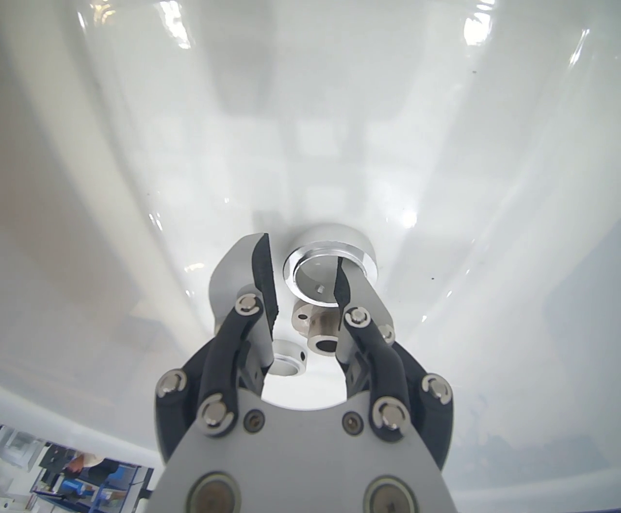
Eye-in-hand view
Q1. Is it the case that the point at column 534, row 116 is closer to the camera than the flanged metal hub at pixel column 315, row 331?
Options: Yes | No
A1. Yes

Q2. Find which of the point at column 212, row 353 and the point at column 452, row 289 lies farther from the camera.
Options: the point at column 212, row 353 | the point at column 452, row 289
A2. the point at column 452, row 289

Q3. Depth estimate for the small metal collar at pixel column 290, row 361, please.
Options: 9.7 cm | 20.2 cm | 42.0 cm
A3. 20.2 cm

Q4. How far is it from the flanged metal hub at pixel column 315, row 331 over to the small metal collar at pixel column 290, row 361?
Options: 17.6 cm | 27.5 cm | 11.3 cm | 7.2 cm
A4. 7.2 cm

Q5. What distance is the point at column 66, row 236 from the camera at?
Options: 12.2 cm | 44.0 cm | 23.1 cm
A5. 12.2 cm

